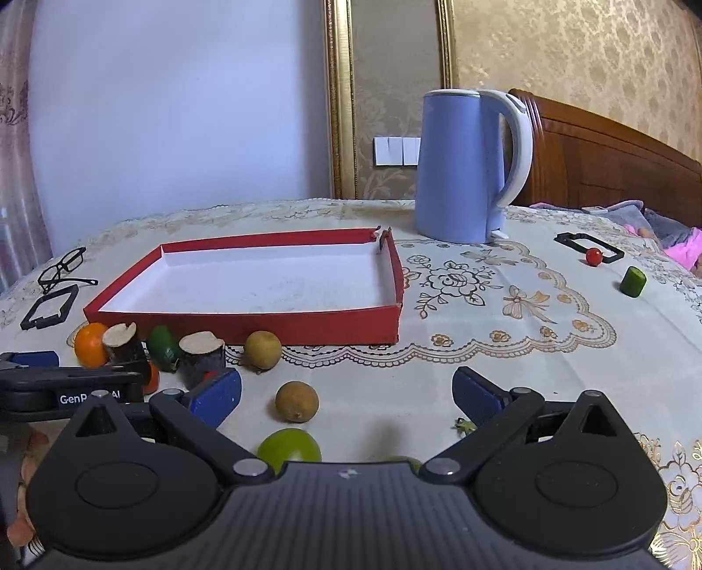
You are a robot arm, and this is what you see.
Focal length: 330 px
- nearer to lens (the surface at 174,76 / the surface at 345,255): the surface at 345,255
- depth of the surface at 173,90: 0.811 meters
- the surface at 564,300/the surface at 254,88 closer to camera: the surface at 564,300
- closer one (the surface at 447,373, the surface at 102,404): the surface at 102,404
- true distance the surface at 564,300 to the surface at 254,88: 1.003 meters
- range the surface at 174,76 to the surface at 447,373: 1.147 meters
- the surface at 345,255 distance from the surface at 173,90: 0.927 meters
